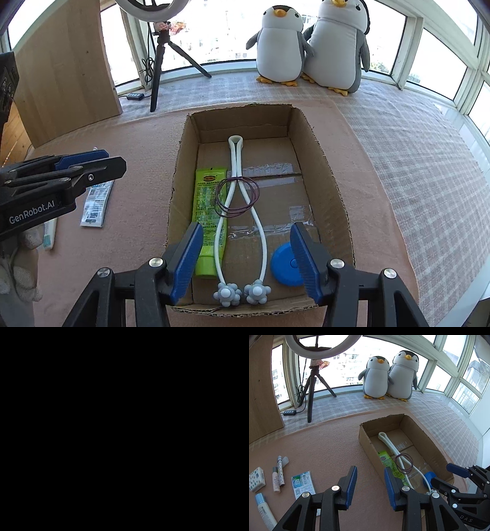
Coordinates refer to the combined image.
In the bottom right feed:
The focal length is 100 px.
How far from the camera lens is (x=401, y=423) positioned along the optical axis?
0.342 metres

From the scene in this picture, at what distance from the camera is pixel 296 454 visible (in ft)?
0.755

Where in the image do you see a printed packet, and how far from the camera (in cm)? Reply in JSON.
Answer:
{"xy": [303, 483], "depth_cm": 17.8}

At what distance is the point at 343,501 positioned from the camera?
62mm

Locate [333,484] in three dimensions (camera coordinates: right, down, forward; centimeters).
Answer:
(-8.3, 11.7, 20.1)

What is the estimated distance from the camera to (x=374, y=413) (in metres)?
0.396

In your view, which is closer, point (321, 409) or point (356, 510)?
point (356, 510)

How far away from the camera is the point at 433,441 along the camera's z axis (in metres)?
0.355

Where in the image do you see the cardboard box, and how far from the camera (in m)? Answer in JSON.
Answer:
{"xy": [365, 436], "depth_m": 0.232}

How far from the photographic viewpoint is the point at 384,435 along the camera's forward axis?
0.302 m

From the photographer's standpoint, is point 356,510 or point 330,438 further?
point 330,438

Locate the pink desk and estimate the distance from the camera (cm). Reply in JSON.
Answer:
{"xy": [330, 448], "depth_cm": 26.4}

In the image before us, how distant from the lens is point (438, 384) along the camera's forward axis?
87.9 centimetres

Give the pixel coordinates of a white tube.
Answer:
(265, 509)

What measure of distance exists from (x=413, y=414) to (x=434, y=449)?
0.257 m

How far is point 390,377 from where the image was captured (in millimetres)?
462

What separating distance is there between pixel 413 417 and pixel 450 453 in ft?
0.779

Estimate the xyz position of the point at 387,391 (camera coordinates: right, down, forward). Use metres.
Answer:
(0.097, -0.229, 0.526)

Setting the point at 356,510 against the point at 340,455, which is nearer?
the point at 356,510

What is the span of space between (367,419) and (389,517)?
31.5cm

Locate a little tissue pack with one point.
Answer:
[256, 479]
